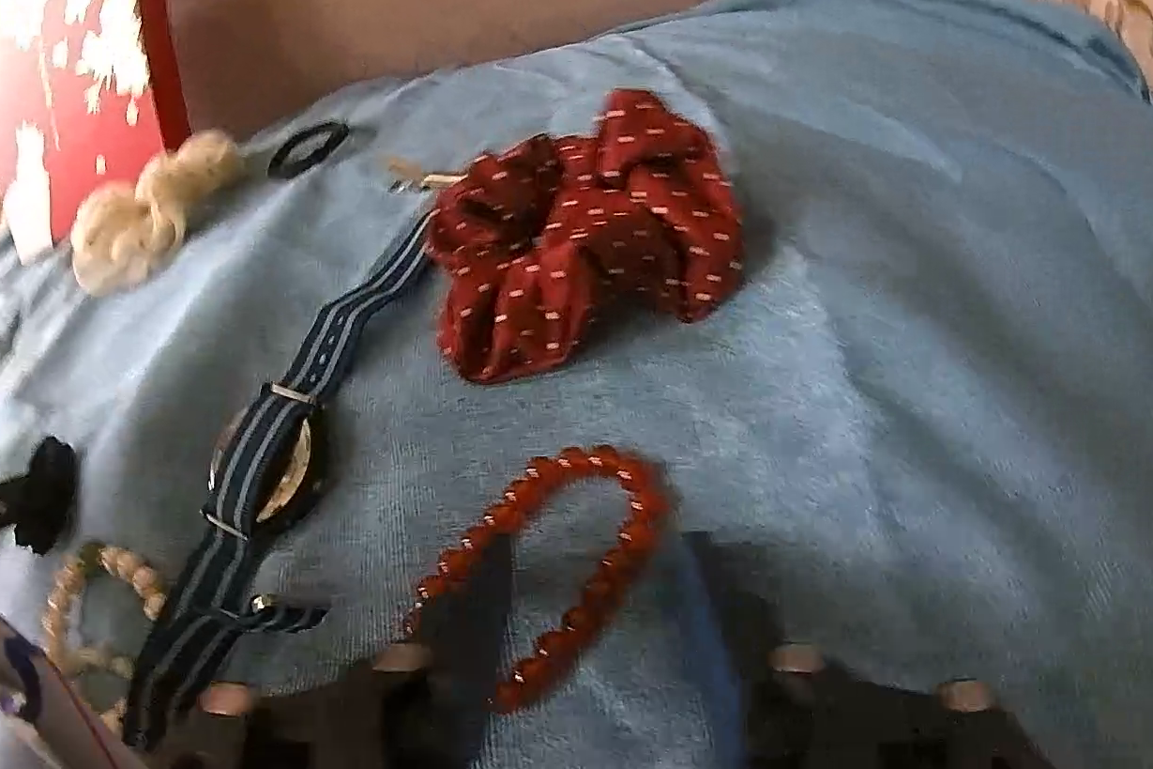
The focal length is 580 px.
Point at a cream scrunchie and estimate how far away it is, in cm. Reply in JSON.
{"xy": [124, 235], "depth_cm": 23.2}
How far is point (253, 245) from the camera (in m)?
0.214
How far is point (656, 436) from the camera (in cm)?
13.9
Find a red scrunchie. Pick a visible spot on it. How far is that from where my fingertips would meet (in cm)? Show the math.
Where the fingertips would meet: pixel (597, 556), depth: about 12.9 cm
Red scrunchie: pixel (552, 226), depth: about 14.6 cm
Ahead = object depth - fingertip depth = 14.6 - 12.9 = 1.7 cm
Right of the fingertips: about -1.2 cm
Down from the fingertips: about -8.1 cm
Total distance = sqrt(ahead^2 + right^2 + down^2) = sqrt(1.7^2 + (-1.2)^2 + (-8.1)^2) = 8.4 cm
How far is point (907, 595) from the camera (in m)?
0.101
